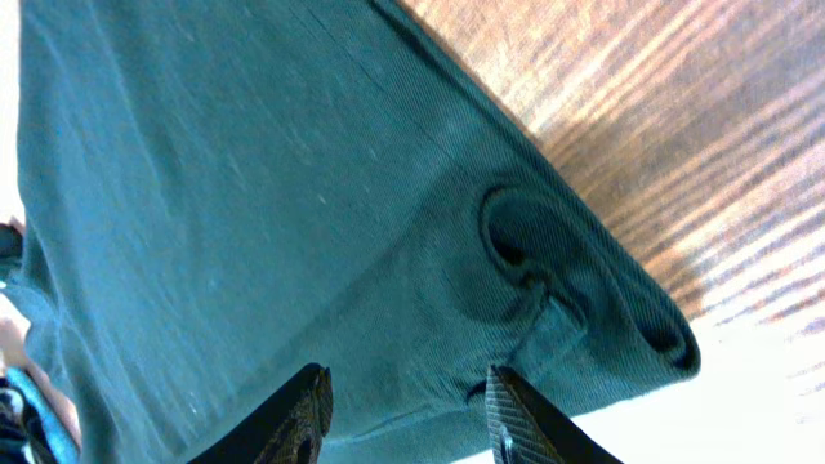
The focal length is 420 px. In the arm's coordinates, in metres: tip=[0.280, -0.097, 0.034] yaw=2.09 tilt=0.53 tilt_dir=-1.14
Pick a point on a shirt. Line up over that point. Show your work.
Shirt: at (542, 270)
Going straight down, the gripper lands at: (473, 306)
Offset right in the picture ≈ 0.017 m
Offset up in the picture ≈ 0.014 m
Picture right, in the arm's axes = (cos(yaw), sin(yaw)) = (cos(2.09), sin(2.09)) = (-0.496, 0.868)
Picture up, in the arm's axes = (-sin(yaw), cos(yaw)) = (-0.868, -0.496)
Move = offset right * picture right + offset up * picture up = 0.017 * (-0.496, 0.868) + 0.014 * (-0.868, -0.496) = (-0.021, 0.008) m
Goal = tip + move = (0.280, -0.097) + (-0.021, 0.008) = (0.259, -0.089) m
Length of the move = sqrt((-0.021)^2 + 0.008^2) = 0.022 m
Lined up already (within 0.02 m)? 0.022 >= 0.02, so no
